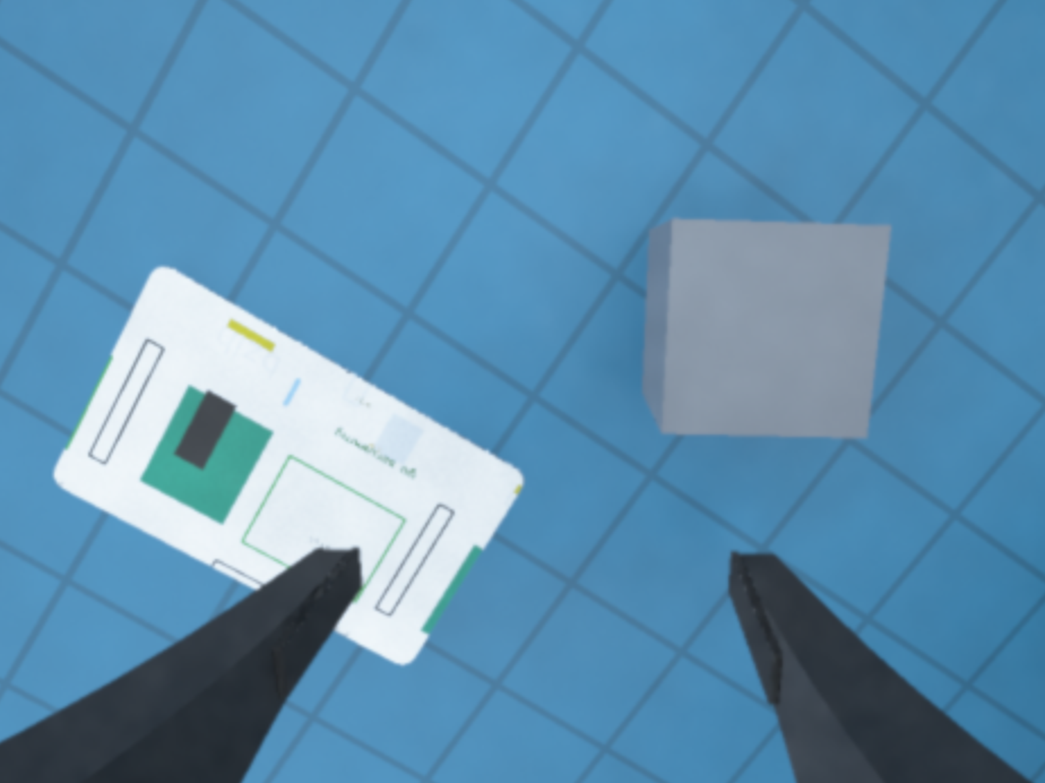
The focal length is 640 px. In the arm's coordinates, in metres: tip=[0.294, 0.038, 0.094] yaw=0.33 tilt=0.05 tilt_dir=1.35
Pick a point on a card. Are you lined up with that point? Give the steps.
Card: at (281, 462)
Where the gripper would land: (549, 535)
Offset right in the image ≈ -0.057 m
Offset up in the image ≈ 0.018 m
Image right, in the arm's axes = (cos(yaw), sin(yaw)) = (cos(0.33), sin(0.33)) = (0.946, 0.324)
Image up, in the arm's axes = (-sin(yaw), cos(yaw)) = (-0.324, 0.946)
Move = offset right × image right + offset up × image up = -0.057 × (0.946, 0.324) + 0.018 × (-0.324, 0.946) = (-0.060, -0.001) m
Goal = tip + move = (0.294, 0.038) + (-0.060, -0.001) = (0.234, 0.037) m
Distance to move = √((-0.060)² + (-0.001)²) = 0.060 m
Lined up (within 0.02 m)? 0.060 ≥ 0.02, so no
